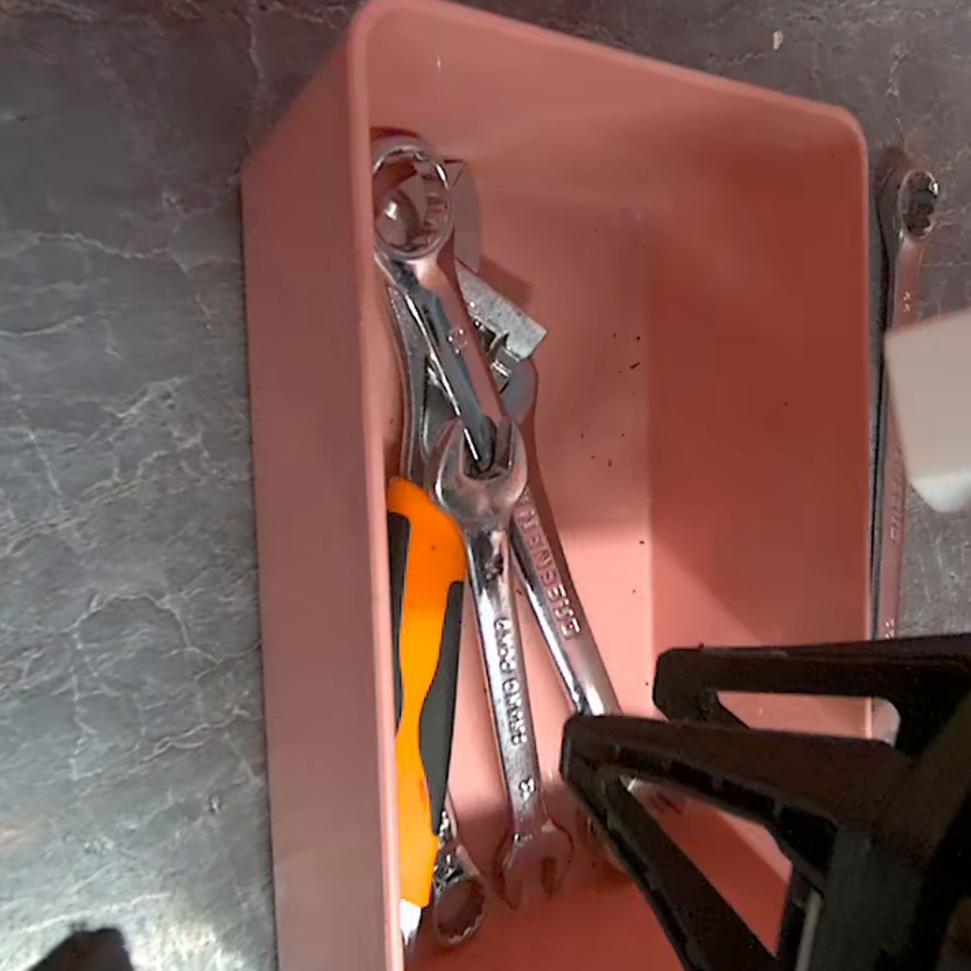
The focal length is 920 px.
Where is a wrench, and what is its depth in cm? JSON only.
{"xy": [471, 491], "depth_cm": 25.3}
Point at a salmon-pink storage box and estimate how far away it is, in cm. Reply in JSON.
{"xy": [671, 190], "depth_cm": 29.8}
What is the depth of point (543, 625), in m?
0.29
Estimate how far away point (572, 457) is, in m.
0.30
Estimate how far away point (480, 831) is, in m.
0.28
